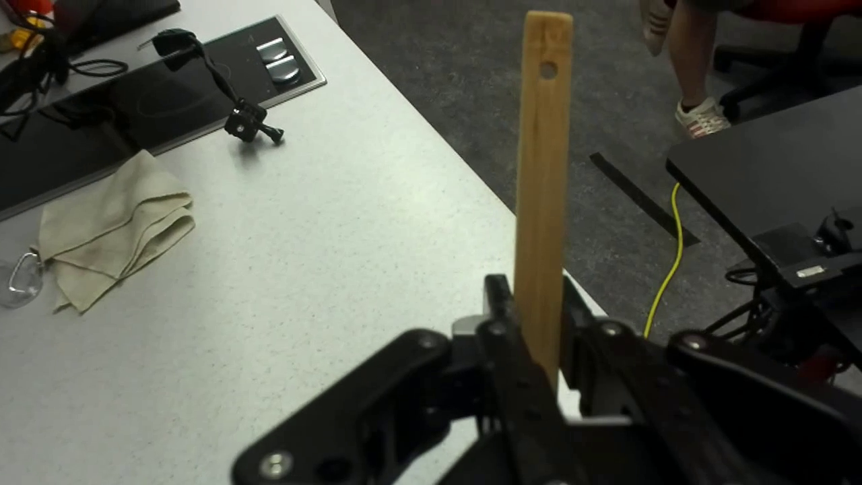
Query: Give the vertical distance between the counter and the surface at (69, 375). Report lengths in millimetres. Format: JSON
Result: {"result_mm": 0}
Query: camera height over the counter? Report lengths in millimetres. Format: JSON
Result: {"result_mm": 309}
